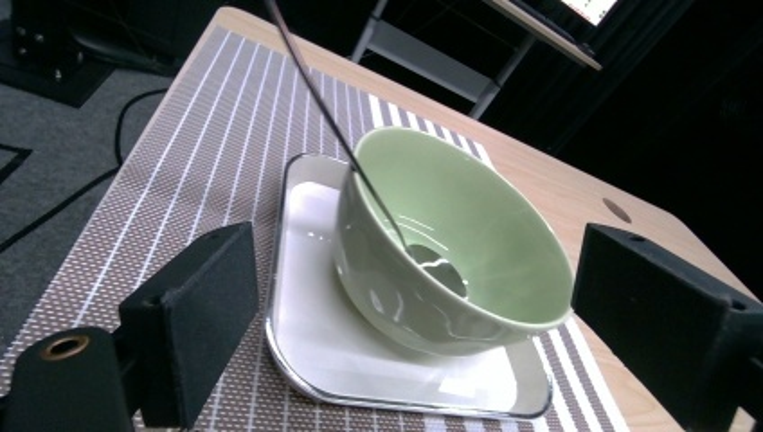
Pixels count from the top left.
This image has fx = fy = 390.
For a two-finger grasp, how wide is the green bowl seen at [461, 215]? Approximately 10.7 centimetres.
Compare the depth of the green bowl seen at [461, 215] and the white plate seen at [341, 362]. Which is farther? The green bowl.
